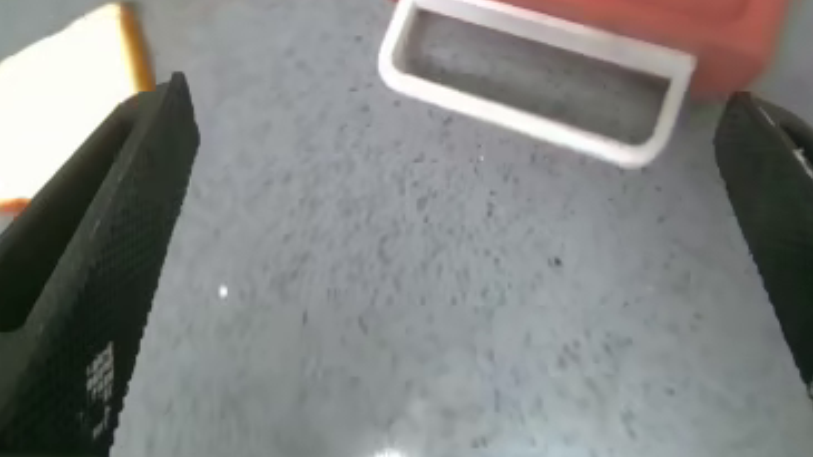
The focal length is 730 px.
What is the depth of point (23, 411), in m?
0.069
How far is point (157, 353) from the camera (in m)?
0.420
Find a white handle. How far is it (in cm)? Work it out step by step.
Pixel: (640, 56)
Opposite edges: (387, 34), (678, 116)
Size in pixels = √((678 − 387)² + (116 − 34)²) = 302 px
True size ≈ 14.9 cm
Depth = focal length × true size / size in pixels = 730 × 14.9 / 302 = 36.0 cm
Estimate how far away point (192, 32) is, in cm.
45.9
